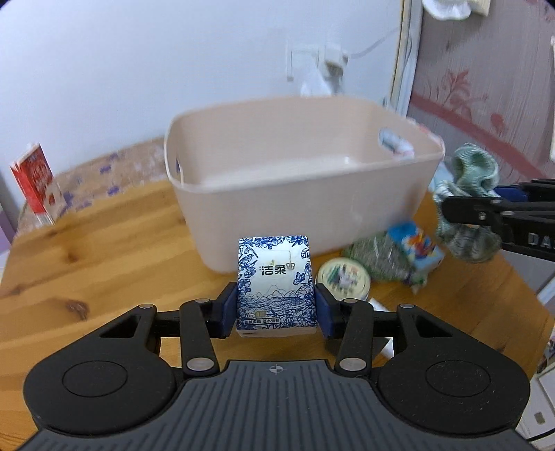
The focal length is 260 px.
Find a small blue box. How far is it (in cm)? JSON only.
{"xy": [276, 304], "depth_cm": 13.7}
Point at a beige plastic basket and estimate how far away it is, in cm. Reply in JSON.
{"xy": [295, 165], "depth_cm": 41.6}
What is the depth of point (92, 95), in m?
0.40
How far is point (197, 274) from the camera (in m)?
0.27
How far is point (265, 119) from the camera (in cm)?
35.4
